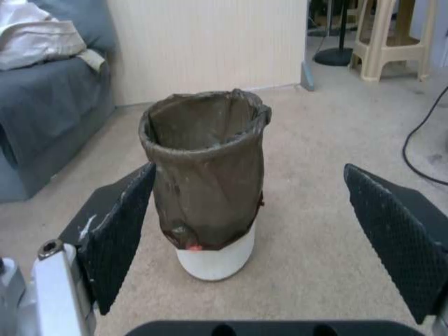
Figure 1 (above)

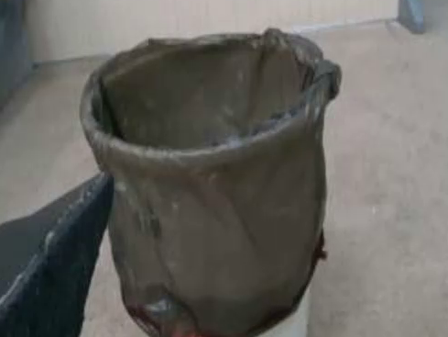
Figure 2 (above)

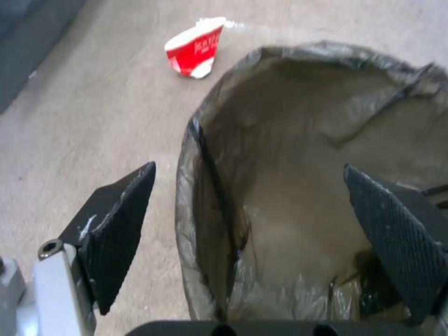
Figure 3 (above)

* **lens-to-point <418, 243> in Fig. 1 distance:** 7.6 cm
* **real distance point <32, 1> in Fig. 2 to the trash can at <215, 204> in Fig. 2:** 126.5 cm
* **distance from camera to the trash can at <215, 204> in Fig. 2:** 37.4 cm
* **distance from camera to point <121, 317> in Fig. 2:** 61.5 cm
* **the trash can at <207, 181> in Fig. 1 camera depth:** 37.7 cm
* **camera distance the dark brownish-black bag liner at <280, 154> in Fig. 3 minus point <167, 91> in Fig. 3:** -28.5 cm
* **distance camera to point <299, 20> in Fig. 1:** 133.2 cm
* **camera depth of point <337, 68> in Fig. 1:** 166.7 cm
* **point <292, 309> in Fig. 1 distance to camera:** 43.3 cm
